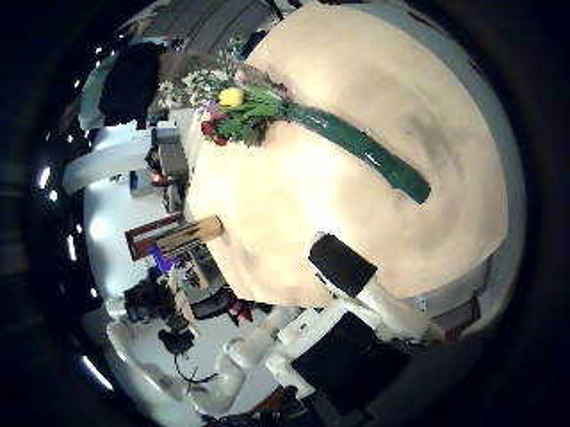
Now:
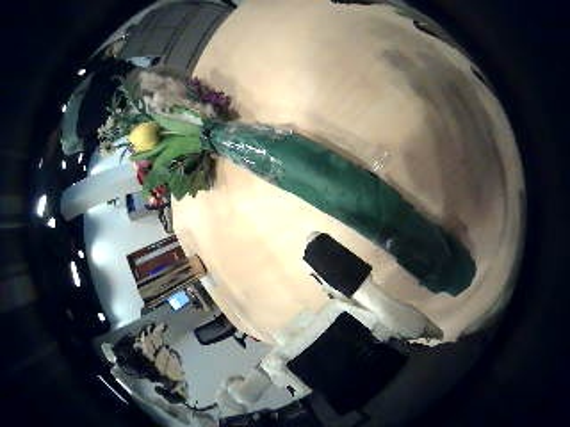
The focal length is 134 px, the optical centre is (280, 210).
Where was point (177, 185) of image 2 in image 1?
[245, 135]
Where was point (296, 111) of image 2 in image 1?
[330, 105]
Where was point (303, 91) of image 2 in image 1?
[335, 96]
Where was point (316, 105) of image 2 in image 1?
[340, 104]
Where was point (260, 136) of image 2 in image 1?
[318, 112]
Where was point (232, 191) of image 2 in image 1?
[278, 148]
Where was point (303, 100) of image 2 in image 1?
[334, 101]
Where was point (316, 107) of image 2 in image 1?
[340, 105]
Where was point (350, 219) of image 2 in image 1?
[354, 149]
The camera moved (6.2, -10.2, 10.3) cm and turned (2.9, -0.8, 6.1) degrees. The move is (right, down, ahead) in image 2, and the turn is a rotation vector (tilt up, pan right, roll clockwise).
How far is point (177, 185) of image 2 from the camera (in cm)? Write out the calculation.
Same point in image 1: (245, 135)
Lens distortion: too large to triangulate
Estimated depth ≈ 15.8 cm
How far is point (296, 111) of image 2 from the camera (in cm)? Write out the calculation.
Same point in image 1: (330, 105)
Lens distortion: too large to triangulate
Estimated depth ≈ 11.4 cm
